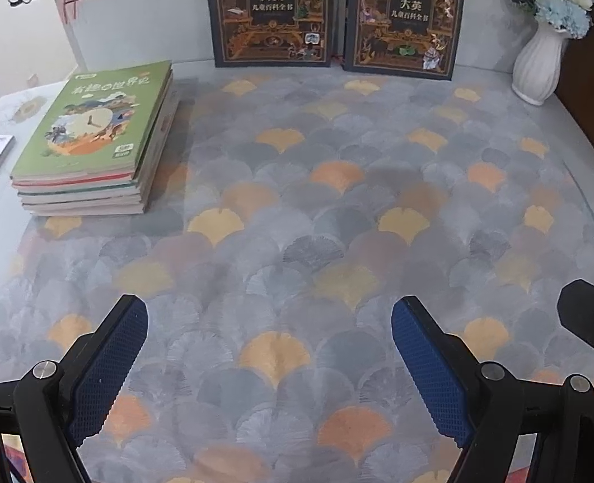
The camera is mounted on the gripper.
1. Check whether the spot at (481,384) lies at a greater depth than the white vase at pixel (542,59). Write 1 for yes and 0 for no.
0
2. I wonder if the spot at (400,122) is further away from the camera than the patterned cloth at pixel (326,224). Write 1 for yes and 0 for no.
1
3. Which one is closer up, the spot at (394,273) or the spot at (363,367)?
the spot at (363,367)
4. distance camera the spot at (268,380)
10.5 inches
5. Tell me how far into the scene the spot at (255,125) sits, measured from the camera.
17.1 inches
